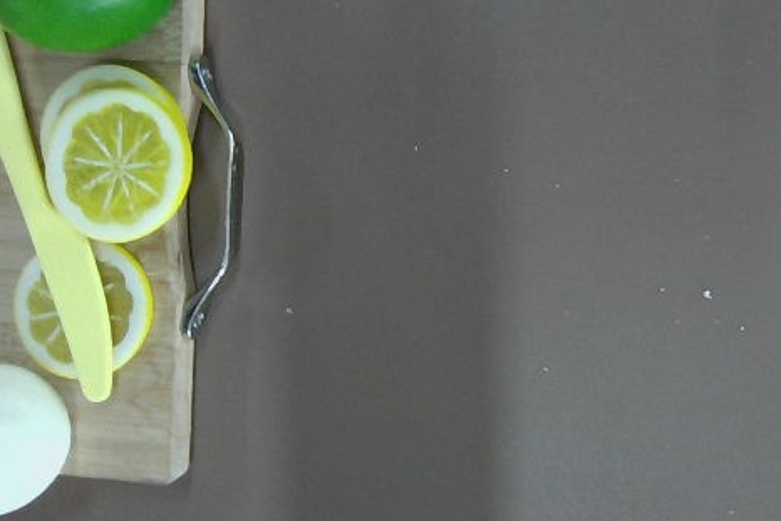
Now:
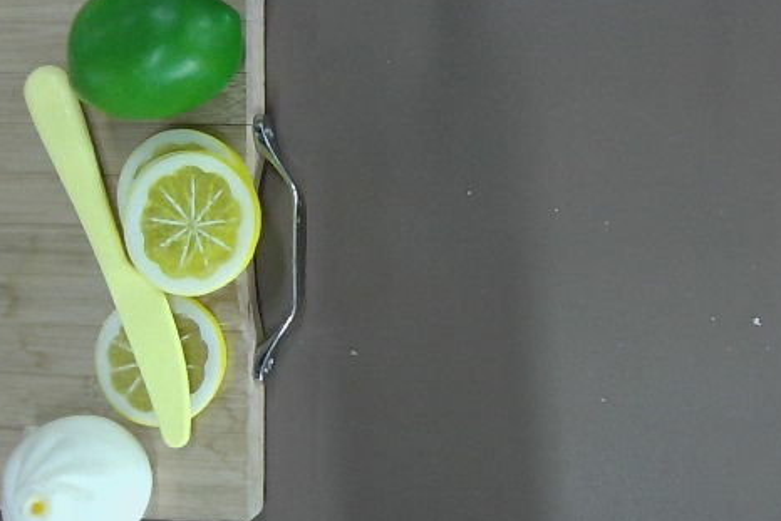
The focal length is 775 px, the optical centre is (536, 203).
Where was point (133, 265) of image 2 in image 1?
[54, 207]
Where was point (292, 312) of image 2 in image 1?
[224, 265]
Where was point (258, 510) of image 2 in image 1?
[183, 470]
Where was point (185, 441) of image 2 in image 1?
[106, 395]
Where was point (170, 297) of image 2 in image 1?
[93, 243]
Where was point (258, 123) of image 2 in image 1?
[195, 63]
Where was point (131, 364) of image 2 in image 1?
[51, 312]
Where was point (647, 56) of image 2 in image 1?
[609, 12]
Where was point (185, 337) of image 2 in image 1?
[109, 286]
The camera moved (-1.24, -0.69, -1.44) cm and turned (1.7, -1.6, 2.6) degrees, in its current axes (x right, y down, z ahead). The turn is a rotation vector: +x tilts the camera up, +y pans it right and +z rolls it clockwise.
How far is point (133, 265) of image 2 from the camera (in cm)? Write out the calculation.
In image 1: (54, 207)
Lens distortion: small
Corrected for the turn = (54, 207) rotated by (-1.7, 1.6, -2.6) degrees = (84, 251)
Shift in x = 84 - 133 = -49 px
Pixels from centre = 84 - 536 = -452 px
Depth = (focal length × move right - pixels from centre × move ahead) / shift = (775 × (-1.24) - (-452) × (-1.44)) / (-49) = (-961 - 650.88) / (-49) = -1611.88 / (-49) = 32.9 cm
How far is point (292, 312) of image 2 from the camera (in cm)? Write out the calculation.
In image 1: (224, 265)
Lens distortion: small
Corrected for the turn = (224, 265) rotated by (-1.7, 1.6, -2.6) degrees = (252, 301)
Shift in x = 252 - 292 = -40 px
Pixels from centre = 252 - 536 = -284 px
Depth = (focal length × move right - pixels from centre × move ahead) / shift = (775 × (-1.24) - (-284) × (-1.44)) / (-40) = (-961 - 408.96) / (-40) = -1369.96 / (-40) = 34.2 cm
